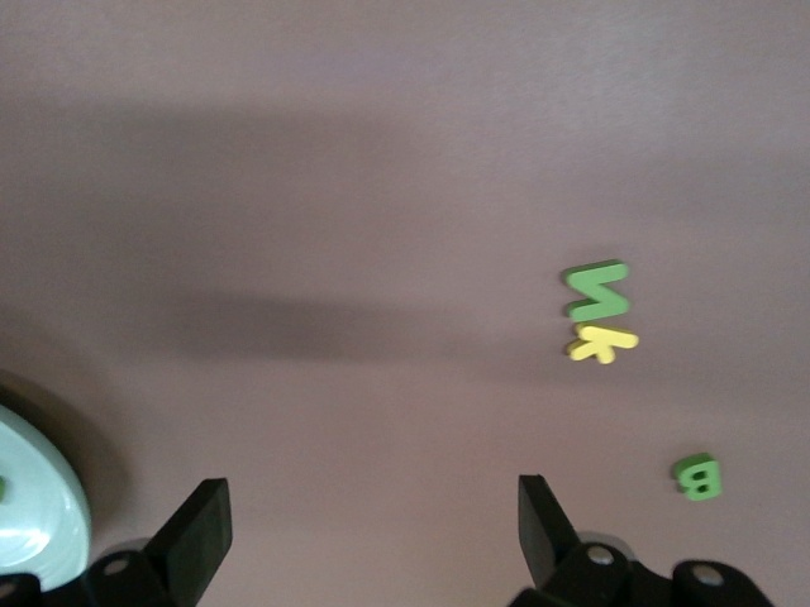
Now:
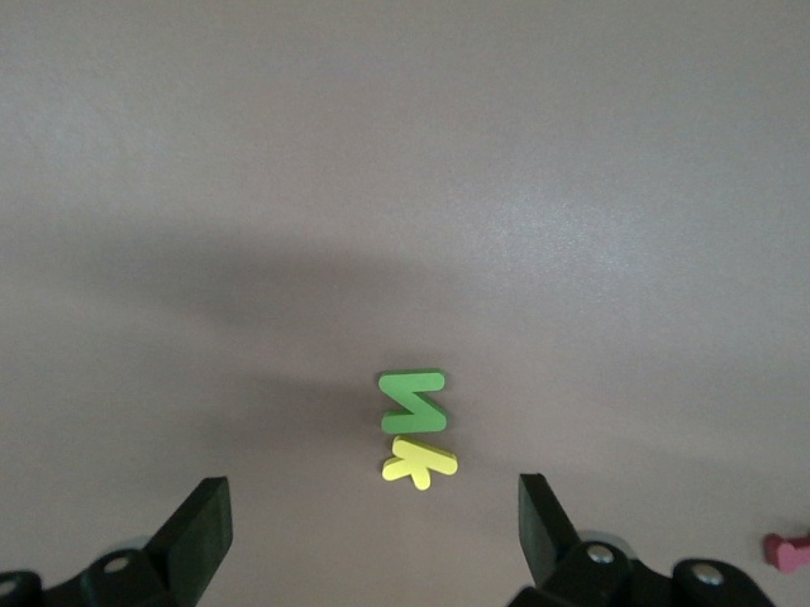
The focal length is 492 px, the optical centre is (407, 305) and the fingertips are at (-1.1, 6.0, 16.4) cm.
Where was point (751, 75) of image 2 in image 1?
out of view
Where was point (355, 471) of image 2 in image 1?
[544, 357]
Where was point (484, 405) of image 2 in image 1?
[661, 286]
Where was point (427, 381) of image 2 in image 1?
[611, 272]
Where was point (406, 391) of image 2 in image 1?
[593, 284]
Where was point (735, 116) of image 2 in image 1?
out of view
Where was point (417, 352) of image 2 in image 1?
[598, 245]
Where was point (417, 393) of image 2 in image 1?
[602, 284]
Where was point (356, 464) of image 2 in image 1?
[545, 351]
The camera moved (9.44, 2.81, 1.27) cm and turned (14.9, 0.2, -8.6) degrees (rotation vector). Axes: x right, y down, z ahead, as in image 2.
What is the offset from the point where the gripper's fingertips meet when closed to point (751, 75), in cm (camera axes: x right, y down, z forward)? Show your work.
In image 1: out of view, so can't triangulate
Estimated depth ≈ 22.7 cm
Right of the camera ≈ 16.1 cm
Down from the camera ≈ -10.8 cm
Offset = (right, down, depth) - fingertips = (16.1, -10.8, 22.7) - (-1.1, 6.0, 16.4) = (17.2, -16.8, 6.3) cm
Is that point where the fingertips would close? no
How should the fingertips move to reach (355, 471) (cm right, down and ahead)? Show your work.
In image 1: (544, 357)
Lens distortion: small
With the camera's turn undone = (544, 357) rotated by (-14.9, -0.2, 8.6) degrees = (532, 515)
Parallax in x = 532 - 355 = 177 px
Pixels from centre = 532 - 407 = 125 px
Depth = (focal length · move right - pixels from centre · move ahead) / parallax = (492 · 9.44 - 125 · 1.27) / 177 = (4644.48 - 158.75) / 177 = 4485.73 / 177 = 25.3 cm
Right of the camera = (x - centre x) · depth / focal length = (355 - 407) · 25.3 / 492 = -2.7 cm
Down from the camera = (y - centre y) · depth / focal length = (471 - 305) · 25.3 / 492 = 8.5 cm
Offset = (right, down, depth) - fingertips = (-2.7, 8.5, 25.3) - (-1.1, 6.0, 16.4) = (-1.6, 2.5, 8.9) cm
Is that point where the fingertips would close? no
